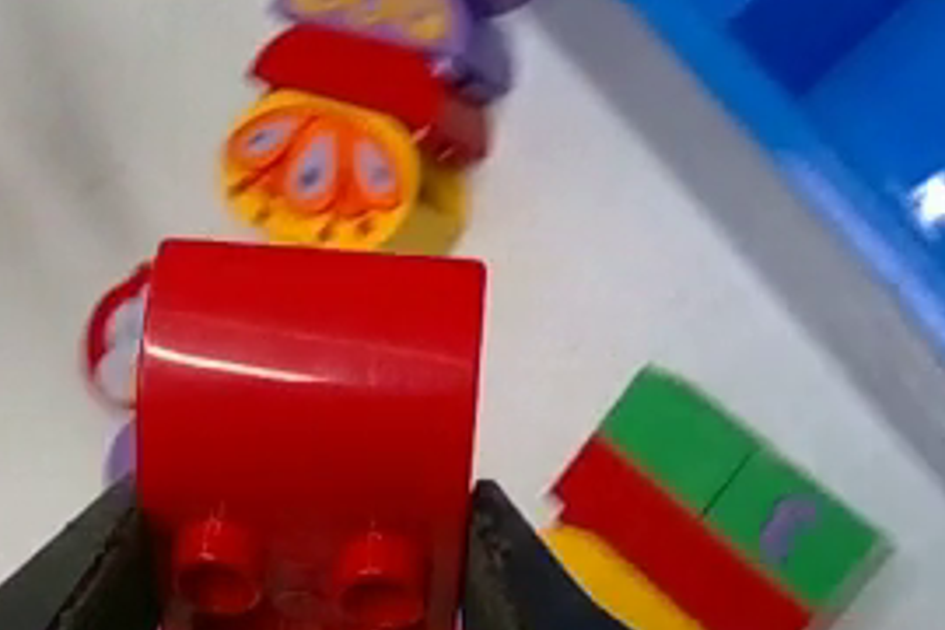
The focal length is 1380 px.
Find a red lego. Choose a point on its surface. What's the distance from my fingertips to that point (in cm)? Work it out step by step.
Where the fingertips would meet: at (310, 513), depth ≈ 14.9 cm
Red lego: at (309, 414), depth ≈ 12.9 cm
Forward = object depth - fingertip depth = 12.9 - 14.9 = -2.0 cm
Right of the fingertips ≈ 0.1 cm
Down from the fingertips ≈ -1.1 cm
Distance = √(forward² + right² + down²) = √((-2.0)² + 0.1² + (-1.1)²) = 2.3 cm
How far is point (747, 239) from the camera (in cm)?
33.8
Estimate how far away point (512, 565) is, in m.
0.116
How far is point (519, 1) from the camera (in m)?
0.373
